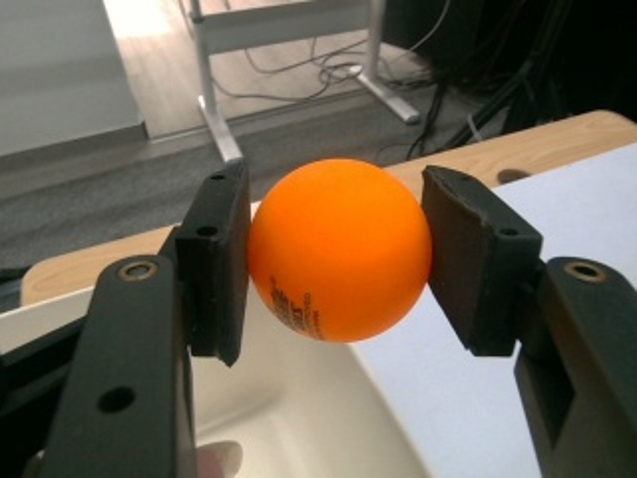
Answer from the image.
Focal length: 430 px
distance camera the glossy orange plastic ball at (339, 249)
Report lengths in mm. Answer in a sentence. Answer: The z-distance from the camera to the glossy orange plastic ball at (339, 249) is 97mm.
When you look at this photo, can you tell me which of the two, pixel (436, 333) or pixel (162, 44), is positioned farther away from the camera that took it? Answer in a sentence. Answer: When pixel (436, 333) and pixel (162, 44) are compared by camera distance, the farther is pixel (162, 44).
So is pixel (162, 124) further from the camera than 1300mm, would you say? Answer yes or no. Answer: yes
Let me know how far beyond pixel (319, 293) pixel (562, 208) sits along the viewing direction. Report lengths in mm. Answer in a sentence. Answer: Pixel (562, 208) is farther from the camera than pixel (319, 293) by 369mm.
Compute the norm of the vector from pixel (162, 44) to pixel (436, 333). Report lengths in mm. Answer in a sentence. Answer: Pixel (436, 333) lies at a distance from pixel (162, 44) of about 2539mm.
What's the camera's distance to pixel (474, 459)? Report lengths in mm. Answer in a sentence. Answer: The distance from the camera to pixel (474, 459) is 285mm.
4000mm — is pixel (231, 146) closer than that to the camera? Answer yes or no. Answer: yes
